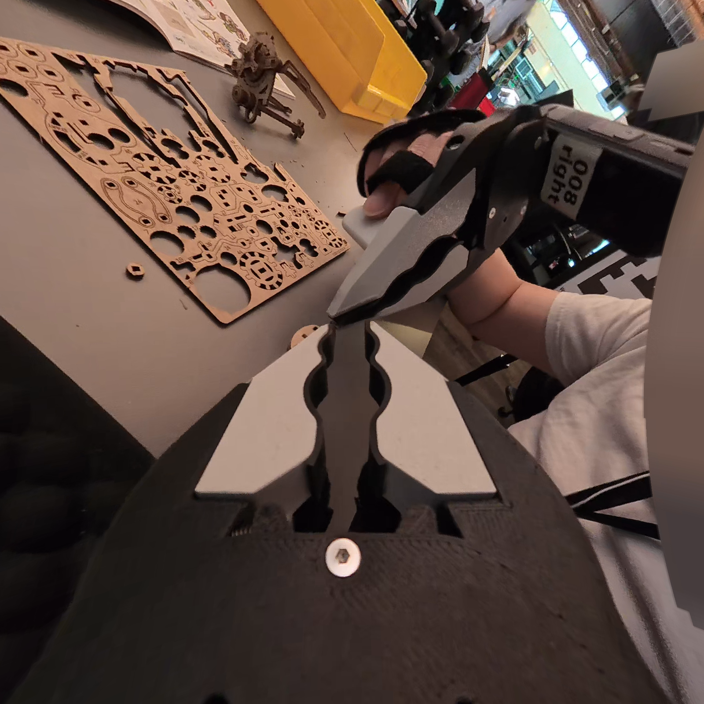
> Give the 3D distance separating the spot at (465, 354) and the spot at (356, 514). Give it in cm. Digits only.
204.3
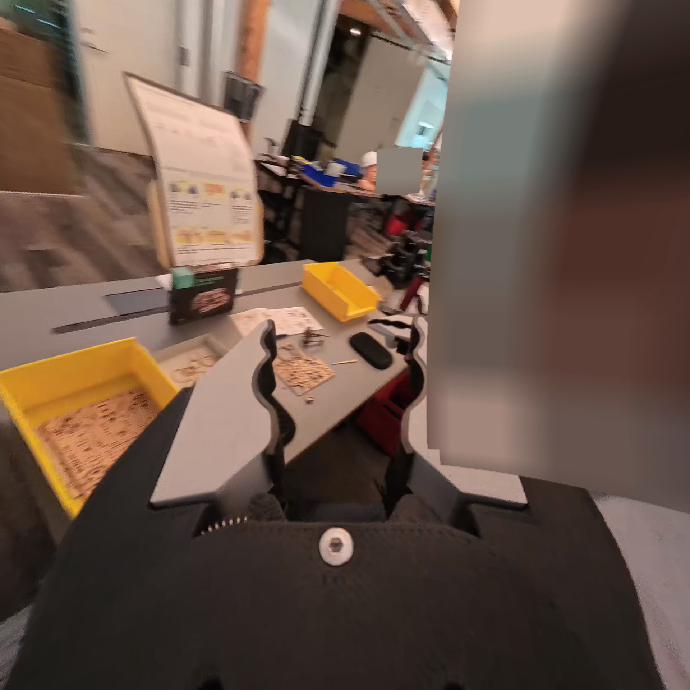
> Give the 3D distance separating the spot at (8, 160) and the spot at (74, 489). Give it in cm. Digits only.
289.4
